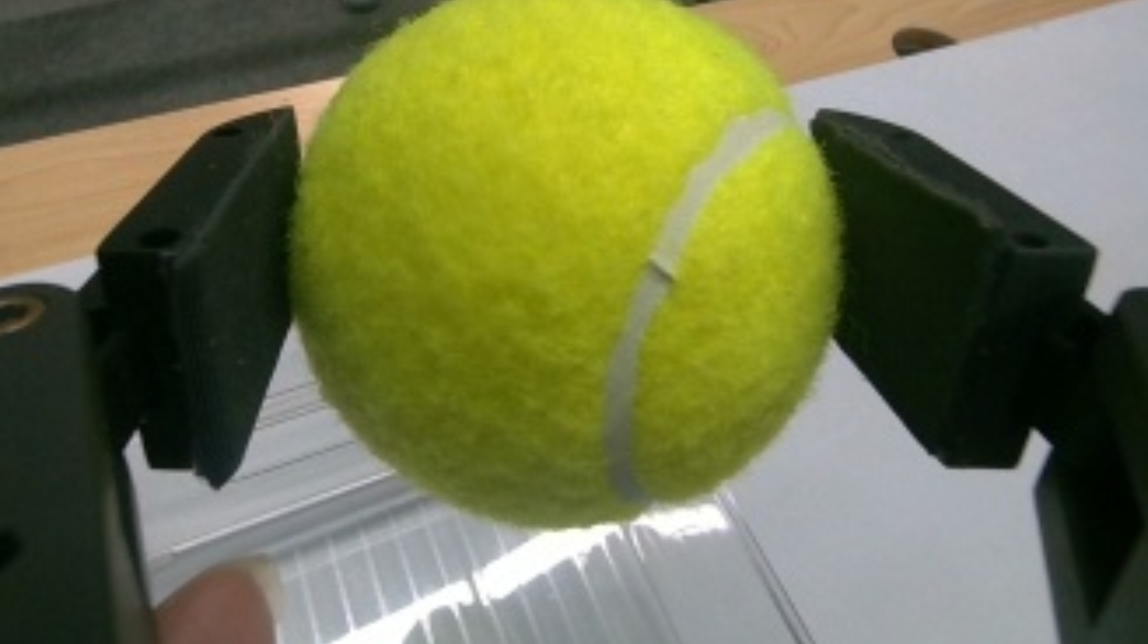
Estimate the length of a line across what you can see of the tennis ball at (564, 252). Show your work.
Actual size ≈ 6.7 cm
Edges: (292, 252), (838, 252)
Size in the image = 838 − 292 = 546 px
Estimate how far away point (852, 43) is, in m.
0.472
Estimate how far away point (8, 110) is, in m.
1.247
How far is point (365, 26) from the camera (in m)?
1.469
